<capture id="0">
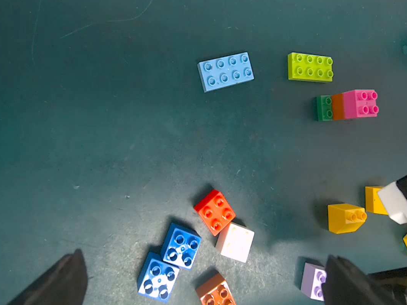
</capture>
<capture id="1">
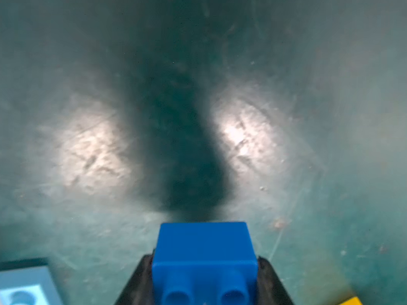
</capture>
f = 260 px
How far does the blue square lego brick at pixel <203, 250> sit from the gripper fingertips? 2.5 centimeters
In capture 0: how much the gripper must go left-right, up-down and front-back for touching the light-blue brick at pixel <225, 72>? 2.3 centimeters to the right, 0.9 centimeters up, 22.9 centimeters forward
